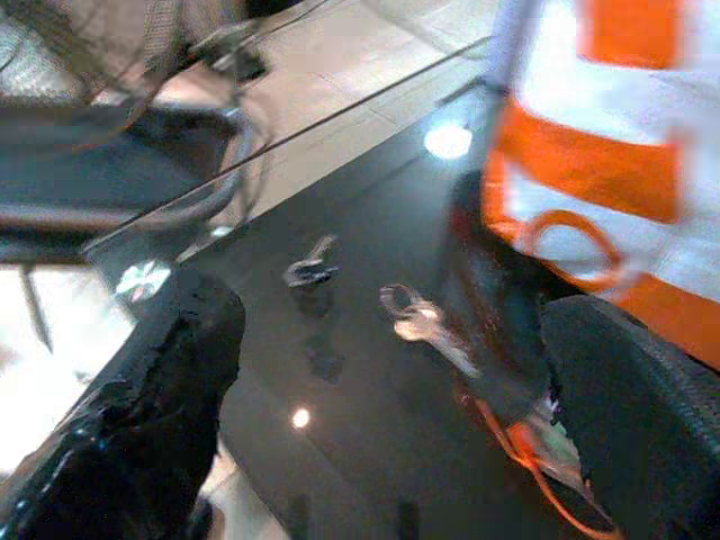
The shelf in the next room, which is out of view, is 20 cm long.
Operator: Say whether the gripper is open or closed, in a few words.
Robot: It is open.
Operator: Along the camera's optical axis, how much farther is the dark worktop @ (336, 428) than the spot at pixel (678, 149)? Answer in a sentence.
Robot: Measured from the camera, the dark worktop @ (336, 428) sits behind the spot at pixel (678, 149) by 54 mm.
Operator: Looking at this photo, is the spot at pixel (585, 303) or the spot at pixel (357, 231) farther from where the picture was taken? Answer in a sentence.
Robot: Of the spot at pixel (585, 303) and the spot at pixel (357, 231), the more distant from the viewpoint is the spot at pixel (357, 231).
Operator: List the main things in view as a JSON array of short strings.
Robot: ["glossy black tabletop", "metal key with a ring", "small dark and silver metal object", "orange and white item", "orange cord", "dark chair", "tiled floor", "black gripper fingers"]
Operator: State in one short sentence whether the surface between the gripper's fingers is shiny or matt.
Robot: The surface is shiny and shows reflections.
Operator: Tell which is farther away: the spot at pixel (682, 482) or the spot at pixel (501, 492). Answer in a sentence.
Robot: Ranking the spot at pixel (682, 482) and the spot at pixel (501, 492) by depth, the farther comes out as the spot at pixel (501, 492).
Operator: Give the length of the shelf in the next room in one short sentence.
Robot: The shelf in the next room is 20 cm long.
